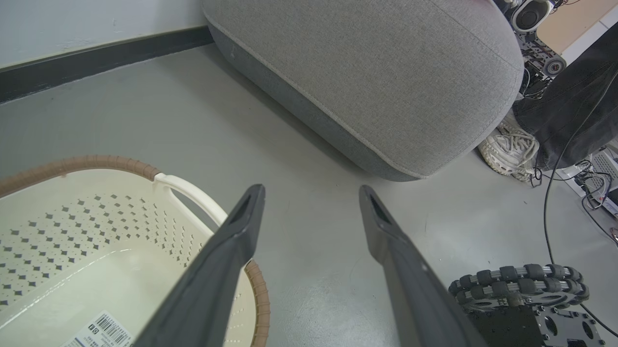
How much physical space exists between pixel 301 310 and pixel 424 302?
31.6 centimetres

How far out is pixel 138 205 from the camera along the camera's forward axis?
8.98 inches

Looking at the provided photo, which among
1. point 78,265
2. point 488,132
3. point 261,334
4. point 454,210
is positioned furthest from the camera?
point 454,210

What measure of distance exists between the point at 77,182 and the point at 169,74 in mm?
357

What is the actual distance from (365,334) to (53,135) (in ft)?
1.771

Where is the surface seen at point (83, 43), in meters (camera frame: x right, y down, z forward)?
(-0.356, -0.208, 0.356)

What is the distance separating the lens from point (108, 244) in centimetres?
25.1

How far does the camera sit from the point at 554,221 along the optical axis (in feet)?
2.641

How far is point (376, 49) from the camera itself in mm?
333

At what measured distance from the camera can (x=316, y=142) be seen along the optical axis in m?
0.532

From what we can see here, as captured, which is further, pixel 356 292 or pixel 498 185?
pixel 498 185

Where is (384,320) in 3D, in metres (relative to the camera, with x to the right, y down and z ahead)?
(0.125, 0.243, 0.370)

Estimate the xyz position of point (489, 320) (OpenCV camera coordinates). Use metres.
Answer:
(0.294, 0.238, 0.352)

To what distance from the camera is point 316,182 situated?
47.0cm

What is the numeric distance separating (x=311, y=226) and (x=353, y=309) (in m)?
0.149

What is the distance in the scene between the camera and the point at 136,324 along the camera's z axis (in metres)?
0.240

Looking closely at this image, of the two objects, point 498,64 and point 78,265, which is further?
point 498,64

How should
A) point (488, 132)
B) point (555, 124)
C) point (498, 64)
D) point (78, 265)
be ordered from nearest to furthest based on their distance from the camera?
point (78, 265)
point (498, 64)
point (488, 132)
point (555, 124)

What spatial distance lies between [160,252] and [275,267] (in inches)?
6.14

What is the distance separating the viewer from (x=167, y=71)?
0.467m

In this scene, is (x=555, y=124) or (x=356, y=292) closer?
(x=356, y=292)

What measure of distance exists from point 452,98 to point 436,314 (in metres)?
0.341

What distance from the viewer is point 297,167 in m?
0.472
